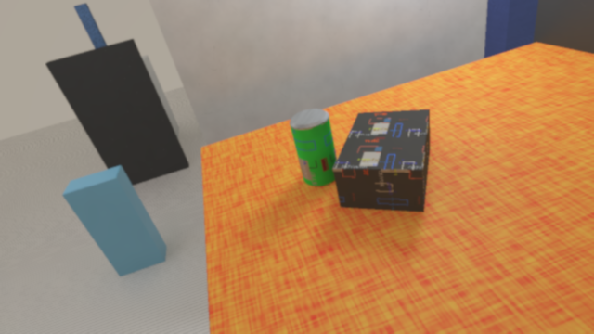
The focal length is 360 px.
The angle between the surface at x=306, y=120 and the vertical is 89 deg.
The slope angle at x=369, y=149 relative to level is 0 deg.
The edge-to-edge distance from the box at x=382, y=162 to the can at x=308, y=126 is 22 mm.
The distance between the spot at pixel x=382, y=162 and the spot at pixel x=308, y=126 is 128 mm.
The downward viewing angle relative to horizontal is 31 deg.
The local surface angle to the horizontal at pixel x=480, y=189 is 0 deg.
